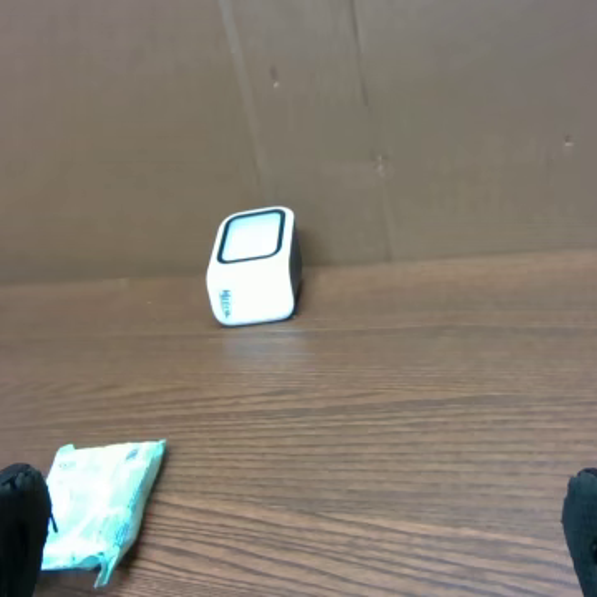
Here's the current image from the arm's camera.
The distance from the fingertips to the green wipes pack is 29 centimetres.
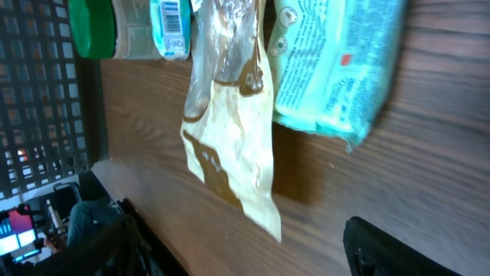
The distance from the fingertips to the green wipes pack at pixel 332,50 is 10 centimetres.
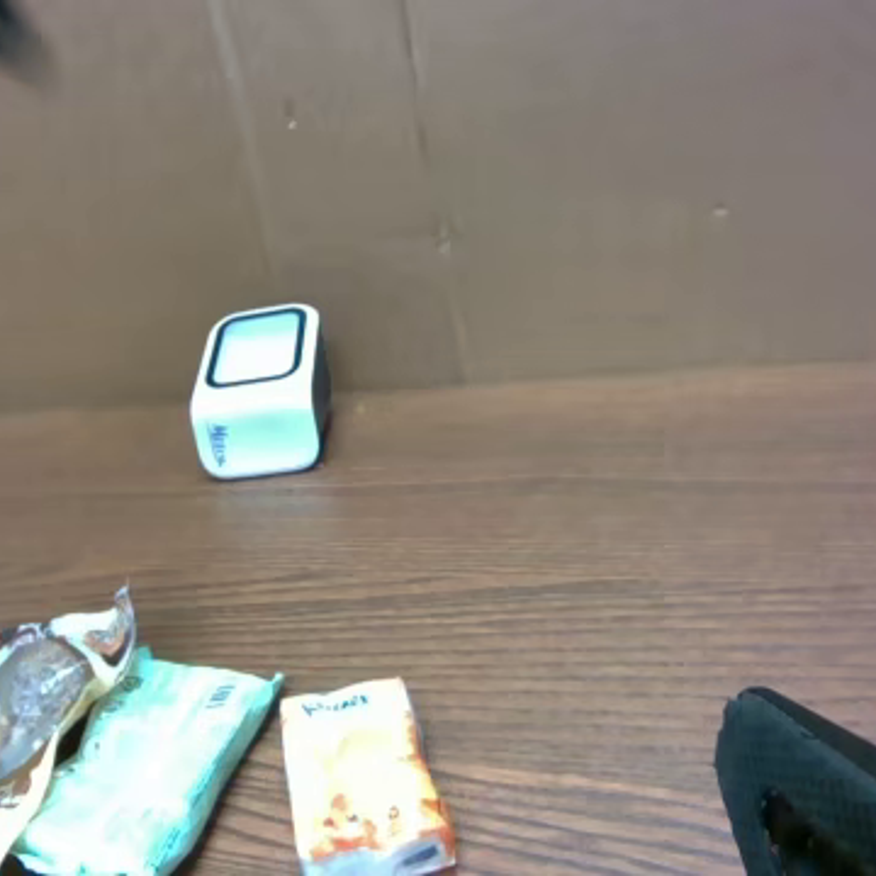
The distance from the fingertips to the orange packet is 19 centimetres.
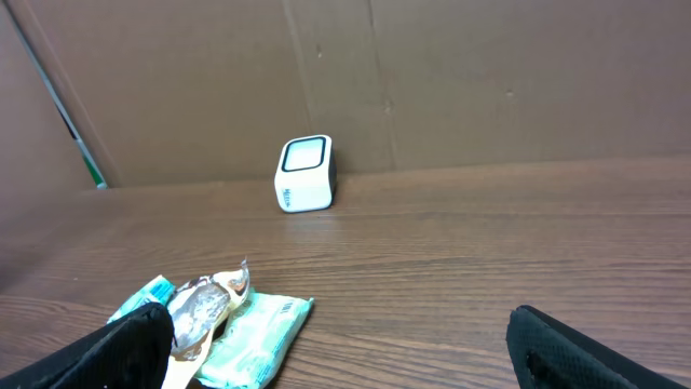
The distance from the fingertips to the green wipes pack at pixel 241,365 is 23 centimetres.
